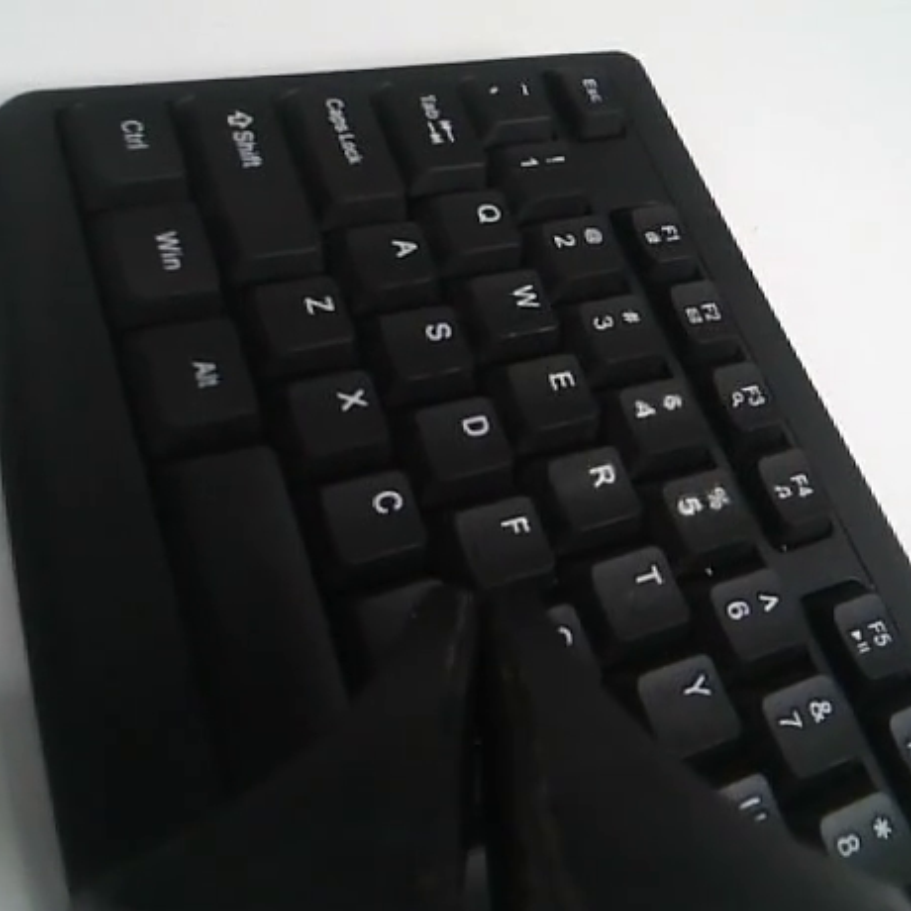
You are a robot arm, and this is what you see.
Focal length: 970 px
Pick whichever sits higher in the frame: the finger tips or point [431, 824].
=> the finger tips
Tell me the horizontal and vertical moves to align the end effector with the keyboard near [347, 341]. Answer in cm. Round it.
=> left by 2 cm and up by 3 cm
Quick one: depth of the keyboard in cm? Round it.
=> around 17 cm
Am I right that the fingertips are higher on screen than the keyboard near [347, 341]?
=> no
